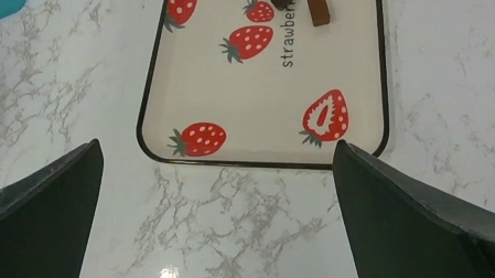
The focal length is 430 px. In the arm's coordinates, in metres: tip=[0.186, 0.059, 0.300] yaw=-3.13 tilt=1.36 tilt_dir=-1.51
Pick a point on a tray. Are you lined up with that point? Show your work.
Tray: at (272, 103)
Spot straight below the gripper: (292, 260)
Offset right in the image ≈ -0.008 m
Offset up in the image ≈ 0.162 m
Image right, in the arm's axes = (cos(yaw), sin(yaw)) = (cos(-3.13), sin(-3.13)) = (-1.000, -0.012)
Image up, in the arm's axes = (-sin(yaw), cos(yaw)) = (0.012, -1.000)
Move = offset right × image right + offset up × image up = -0.008 × (-1.000, -0.012) + 0.162 × (0.012, -1.000) = (0.010, -0.162) m
New position = tip + move = (0.186, 0.059) + (0.010, -0.162) = (0.196, -0.103) m
Length of the move = √(0.010² + (-0.162)²) = 0.162 m
Lined up (within 0.02 m)? 0.162 ≥ 0.02, so no
